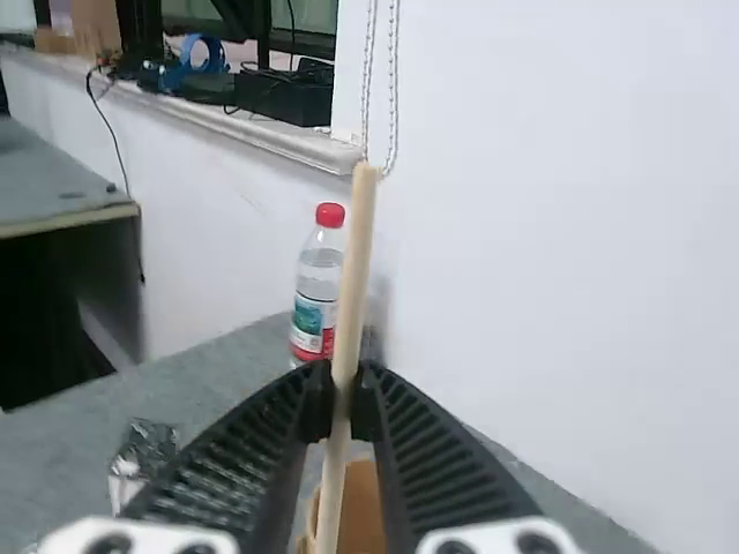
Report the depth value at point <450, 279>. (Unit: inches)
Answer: Close to 22.1 in.
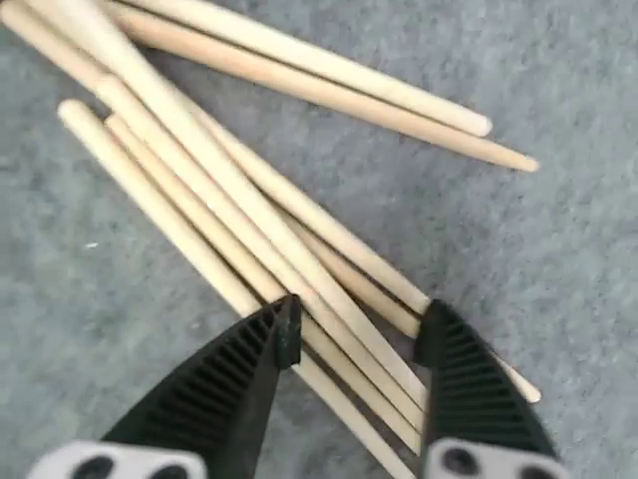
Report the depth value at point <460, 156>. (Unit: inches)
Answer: Close to 5.6 in.
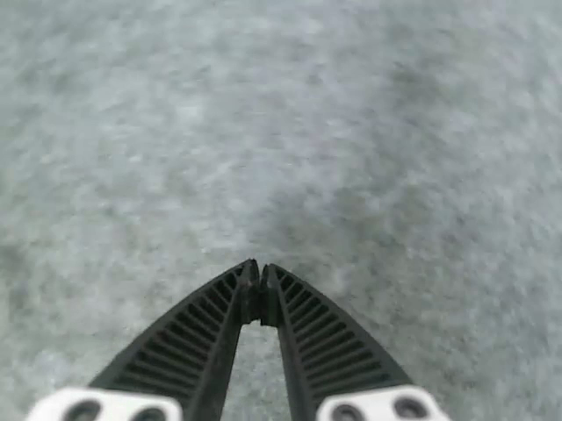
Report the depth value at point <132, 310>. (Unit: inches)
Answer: Close to 5.8 in.
